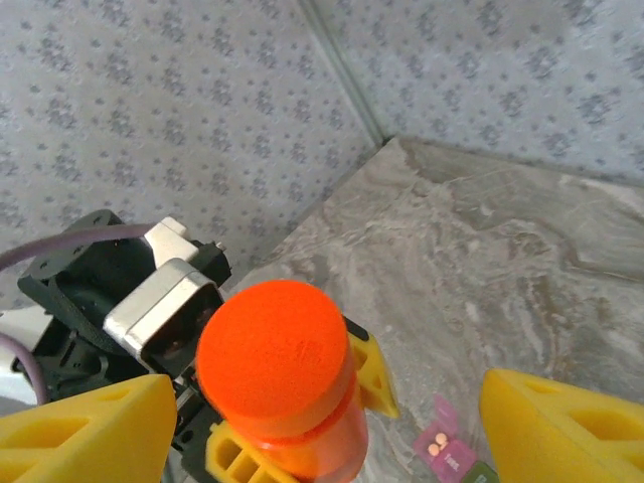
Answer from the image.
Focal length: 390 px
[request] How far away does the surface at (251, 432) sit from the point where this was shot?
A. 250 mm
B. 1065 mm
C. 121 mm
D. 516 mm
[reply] C. 121 mm
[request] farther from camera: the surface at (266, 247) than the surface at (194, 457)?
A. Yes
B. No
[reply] A. Yes
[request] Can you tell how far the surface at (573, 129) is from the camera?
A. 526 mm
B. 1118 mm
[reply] A. 526 mm
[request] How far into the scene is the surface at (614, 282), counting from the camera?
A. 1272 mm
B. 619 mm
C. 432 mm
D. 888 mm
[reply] C. 432 mm
